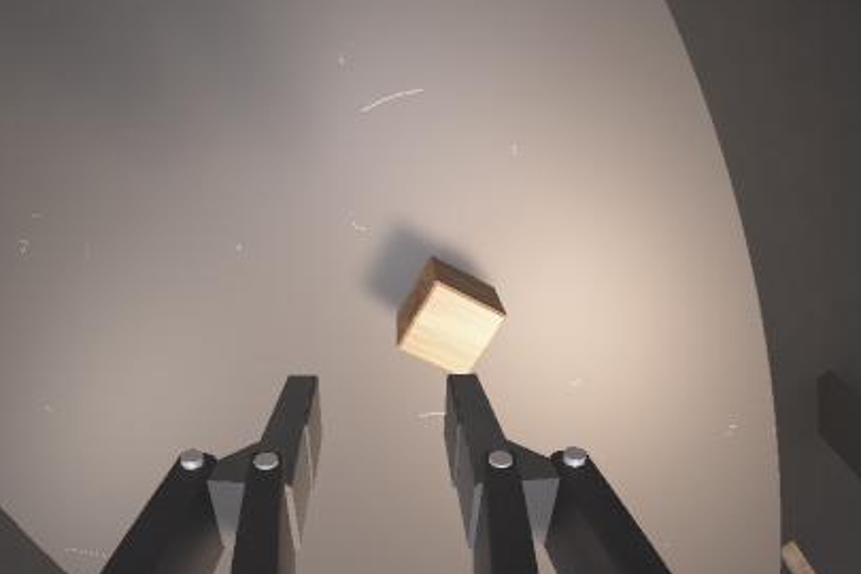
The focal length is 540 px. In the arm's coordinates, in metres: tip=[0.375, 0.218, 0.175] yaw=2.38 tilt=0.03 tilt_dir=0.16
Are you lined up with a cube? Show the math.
Cube: at (449, 317)
Spot straight below the gripper: (387, 264)
Offset right in the image: about 0.025 m
Offset up in the image: about -0.011 m
Image right, in the arm's axes = (cos(yaw), sin(yaw)) = (cos(2.38), sin(2.38)) = (-0.724, 0.690)
Image up, in the arm's axes = (-sin(yaw), cos(yaw)) = (-0.690, -0.724)
Move = offset right * image right + offset up * image up = 0.025 * (-0.724, 0.690) + (-0.011) * (-0.690, -0.724) = (-0.011, 0.025) m
Target = tip + move = (0.375, 0.218) + (-0.011, 0.025) = (0.364, 0.243) m
Length of the move = sqrt((-0.011)^2 + 0.025^2) = 0.027 m
Lined up (within 0.02 m)? 0.027 >= 0.02, so no
